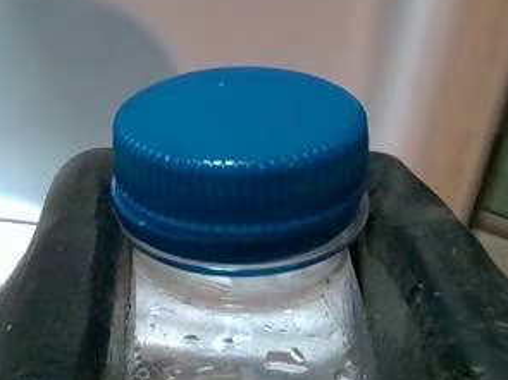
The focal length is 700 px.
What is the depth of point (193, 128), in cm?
7.4
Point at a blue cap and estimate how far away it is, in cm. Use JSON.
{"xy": [240, 164], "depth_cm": 6.7}
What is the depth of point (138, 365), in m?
0.077
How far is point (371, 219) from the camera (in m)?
0.079
